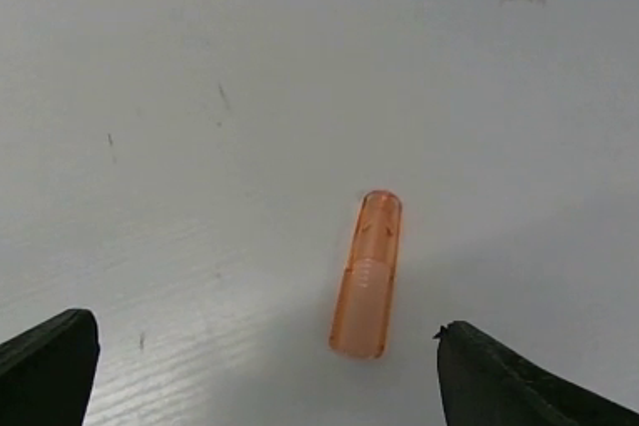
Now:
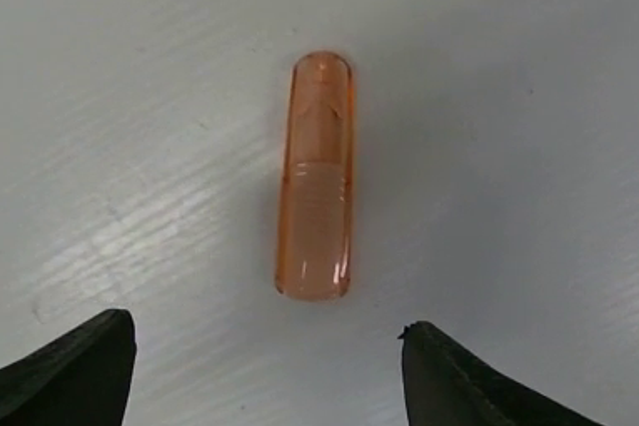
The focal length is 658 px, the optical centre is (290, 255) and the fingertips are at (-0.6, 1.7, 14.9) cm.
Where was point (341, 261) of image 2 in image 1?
[381, 330]
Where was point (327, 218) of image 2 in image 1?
[374, 296]
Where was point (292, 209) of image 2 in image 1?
[350, 287]
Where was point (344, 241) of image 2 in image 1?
[385, 317]
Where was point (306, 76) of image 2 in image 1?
[371, 203]
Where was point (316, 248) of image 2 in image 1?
[364, 317]
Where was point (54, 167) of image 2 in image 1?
[183, 237]
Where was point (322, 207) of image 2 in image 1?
[372, 289]
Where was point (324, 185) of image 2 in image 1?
[375, 274]
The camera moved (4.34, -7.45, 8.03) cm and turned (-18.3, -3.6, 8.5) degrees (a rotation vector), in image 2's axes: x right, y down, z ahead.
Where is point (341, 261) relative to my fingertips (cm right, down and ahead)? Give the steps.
In image 1: (381, 330)
Lens distortion: small
Corrected for the turn = (381, 330) rotated by (18.3, 3.6, -8.5) degrees = (420, 100)
Shift in y = 100 - 261 = -161 px
Pixels from centre = 100 - 255 = -155 px
Depth = (focal length * move down - pixels from centre * move ahead) / shift = (658 * (-7.45) - (-155) * 8.03) / (-161) = (-4902.1 - (-1244.65)) / (-161) = -3657.45 / (-161) = 22.7 cm
Right of the camera = (x - centre x) * depth / focal length = (341 - 290) * 22.7 / 658 = 1.8 cm
Down from the camera = (y - centre y) * depth / focal length = (261 - 255) * 22.7 / 658 = 0.2 cm
Offset = (right, down, depth) - fingertips = (1.8, 0.2, 22.7) - (-0.6, 1.7, 14.9) = (2.4, -1.5, 7.8) cm
Would closing now pinch that exact spot? no
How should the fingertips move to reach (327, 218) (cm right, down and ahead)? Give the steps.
In image 1: (374, 296)
Lens distortion: small
Corrected for the turn = (374, 296) rotated by (18.3, 3.6, -8.5) degrees = (410, 65)
Shift in y = 65 - 218 = -153 px
Pixels from centre = 65 - 255 = -190 px
Depth = (focal length * move down - pixels from centre * move ahead) / shift = (658 * (-7.45) - (-190) * 8.03) / (-153) = (-4902.1 - (-1525.7)) / (-153) = -3376.4 / (-153) = 22.1 cm
Right of the camera = (x - centre x) * depth / focal length = (327 - 290) * 22.1 / 658 = 1.2 cm
Down from the camera = (y - centre y) * depth / focal length = (218 - 255) * 22.1 / 658 = -1.2 cm
Offset = (right, down, depth) - fingertips = (1.2, -1.2, 22.1) - (-0.6, 1.7, 14.9) = (1.8, -2.9, 7.2) cm
Would closing now pinch that exact spot? no
